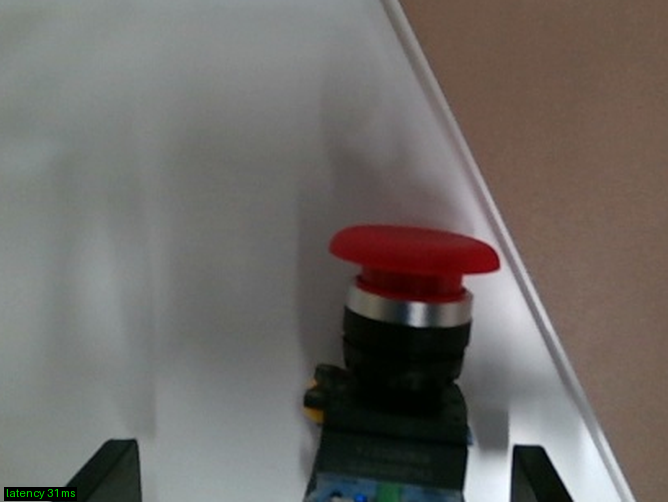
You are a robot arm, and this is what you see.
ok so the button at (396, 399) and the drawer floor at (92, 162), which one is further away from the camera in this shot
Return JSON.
{"answer": "drawer floor"}

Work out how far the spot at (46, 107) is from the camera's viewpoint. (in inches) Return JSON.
{"answer_in": 7.4}

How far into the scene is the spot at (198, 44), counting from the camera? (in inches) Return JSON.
{"answer_in": 7.1}

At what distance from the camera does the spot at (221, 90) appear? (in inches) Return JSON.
{"answer_in": 7.1}

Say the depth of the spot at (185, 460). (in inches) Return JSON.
{"answer_in": 7.5}

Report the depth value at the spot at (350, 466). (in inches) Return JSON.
{"answer_in": 5.7}

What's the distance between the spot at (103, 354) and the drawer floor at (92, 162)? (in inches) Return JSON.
{"answer_in": 2.2}

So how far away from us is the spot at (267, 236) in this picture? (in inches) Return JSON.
{"answer_in": 7.2}

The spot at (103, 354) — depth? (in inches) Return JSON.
{"answer_in": 7.6}

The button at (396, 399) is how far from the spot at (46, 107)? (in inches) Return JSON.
{"answer_in": 5.1}

